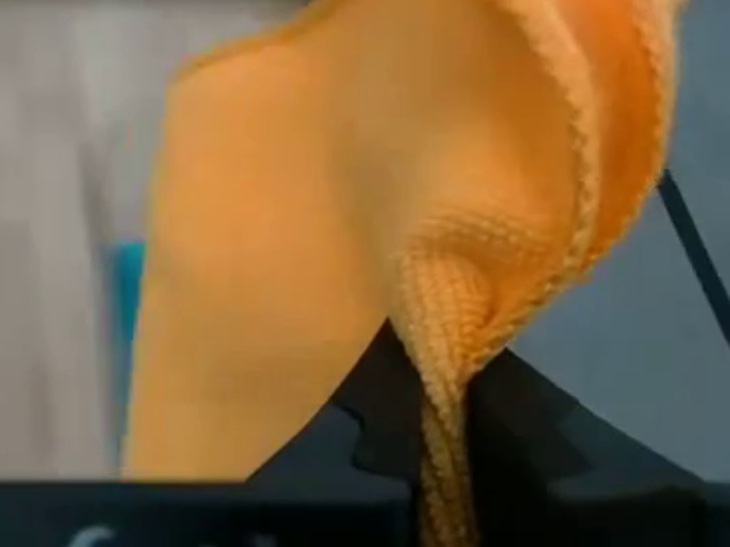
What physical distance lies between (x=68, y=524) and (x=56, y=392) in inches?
11.67

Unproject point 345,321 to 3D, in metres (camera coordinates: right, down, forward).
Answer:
(-0.004, 0.009, 0.131)

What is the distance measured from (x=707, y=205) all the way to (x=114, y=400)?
1.85 m

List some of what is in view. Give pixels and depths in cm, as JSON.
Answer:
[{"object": "orange towel", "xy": [440, 325], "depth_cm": 9.2}]

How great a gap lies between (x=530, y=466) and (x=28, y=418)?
0.936ft

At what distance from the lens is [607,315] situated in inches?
61.64

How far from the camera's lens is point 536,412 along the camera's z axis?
77mm

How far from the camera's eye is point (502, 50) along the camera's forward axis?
102 mm

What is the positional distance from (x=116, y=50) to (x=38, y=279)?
0.494 feet

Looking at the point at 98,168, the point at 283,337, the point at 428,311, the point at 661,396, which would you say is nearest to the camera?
the point at 428,311

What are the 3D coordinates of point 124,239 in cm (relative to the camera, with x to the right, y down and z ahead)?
(-12.6, -1.8, 33.8)

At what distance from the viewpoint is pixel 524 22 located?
0.309 ft

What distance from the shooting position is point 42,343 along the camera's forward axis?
0.31 meters

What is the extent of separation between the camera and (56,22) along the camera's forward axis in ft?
1.22

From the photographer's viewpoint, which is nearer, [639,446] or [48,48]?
[639,446]

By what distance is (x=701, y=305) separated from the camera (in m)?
1.68

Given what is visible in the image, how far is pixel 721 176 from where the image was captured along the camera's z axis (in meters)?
1.88

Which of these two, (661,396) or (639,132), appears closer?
(639,132)
